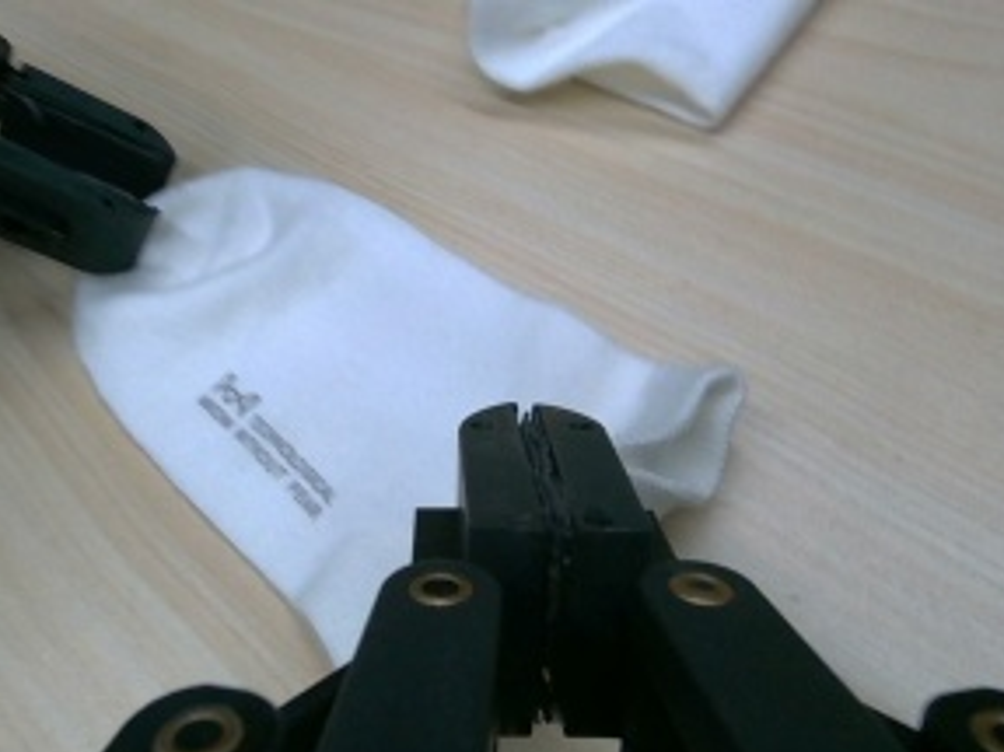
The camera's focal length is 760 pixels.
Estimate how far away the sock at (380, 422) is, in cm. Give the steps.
Real size ≈ 8.6 cm
Edge pixels: (295, 606), (456, 260)
Size in pixels = √((456 - 295)² + (606 - 260)²) = 382 px
Distance from the camera = focal length × real size / size in pixels = 760 × 8.6 / 382 = 17.1 cm
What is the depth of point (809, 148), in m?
0.180
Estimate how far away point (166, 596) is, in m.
0.151
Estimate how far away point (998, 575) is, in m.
0.125
